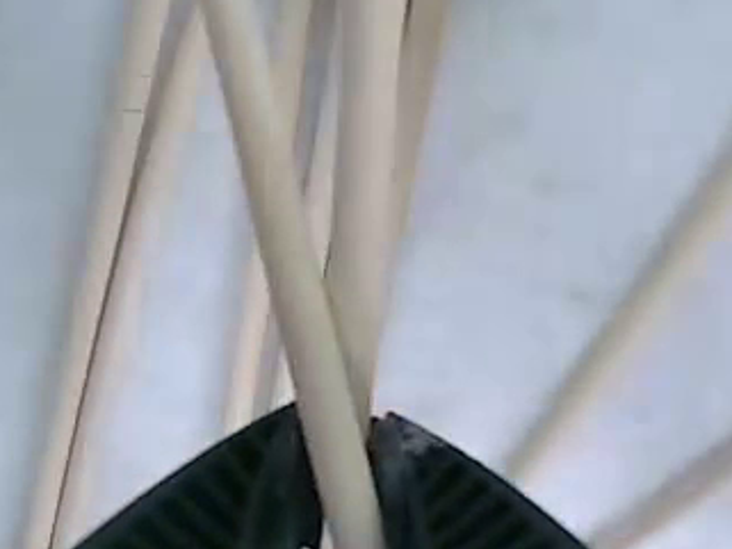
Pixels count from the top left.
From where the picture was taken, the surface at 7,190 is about 177 millimeters away.
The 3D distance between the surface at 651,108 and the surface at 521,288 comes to 39 millimeters.
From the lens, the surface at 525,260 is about 188 millimeters away.
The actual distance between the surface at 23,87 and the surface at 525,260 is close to 91 millimeters.
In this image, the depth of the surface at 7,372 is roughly 188 millimeters.
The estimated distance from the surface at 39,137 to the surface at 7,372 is 44 millimeters.
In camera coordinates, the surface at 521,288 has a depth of 189 millimeters.
